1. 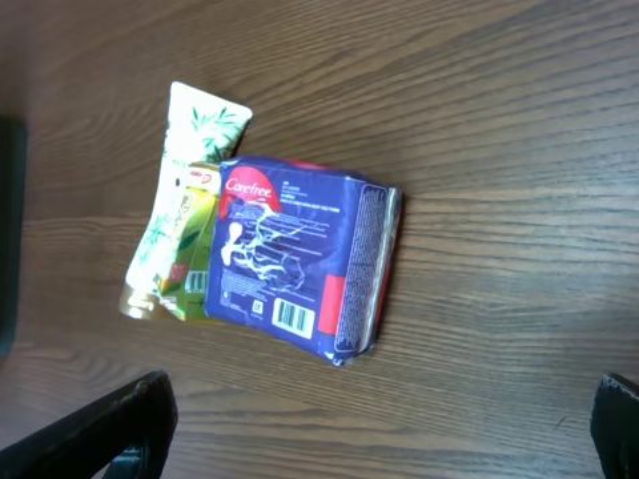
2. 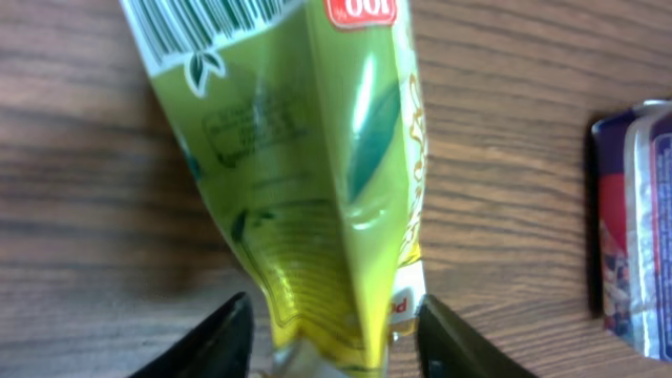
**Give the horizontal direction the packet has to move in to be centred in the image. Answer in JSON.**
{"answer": "left"}

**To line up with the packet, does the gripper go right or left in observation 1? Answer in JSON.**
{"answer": "left"}

